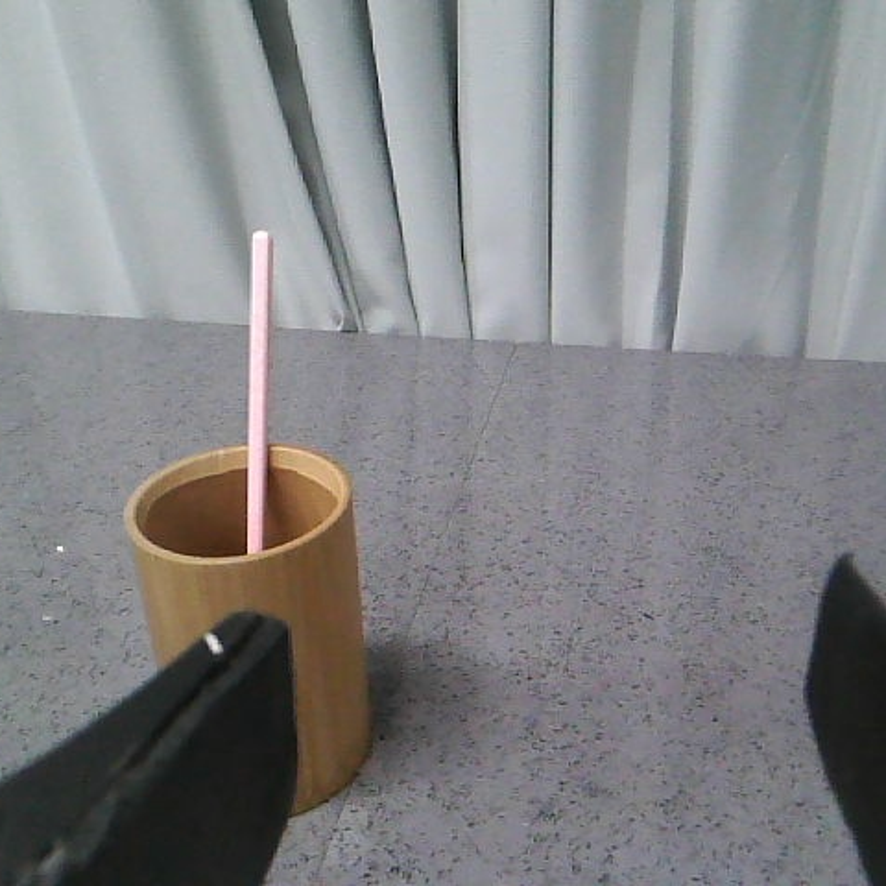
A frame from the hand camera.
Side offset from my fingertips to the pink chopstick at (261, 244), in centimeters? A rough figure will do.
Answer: 11 centimeters left
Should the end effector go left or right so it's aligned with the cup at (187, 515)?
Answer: left
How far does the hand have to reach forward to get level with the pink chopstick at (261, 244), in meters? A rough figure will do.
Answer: ~0.28 meters
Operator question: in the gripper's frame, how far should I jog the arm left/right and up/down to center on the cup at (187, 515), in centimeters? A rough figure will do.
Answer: 14 centimeters left and 9 centimeters down
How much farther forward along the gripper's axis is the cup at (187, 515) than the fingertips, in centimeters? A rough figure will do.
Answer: ~23 centimeters
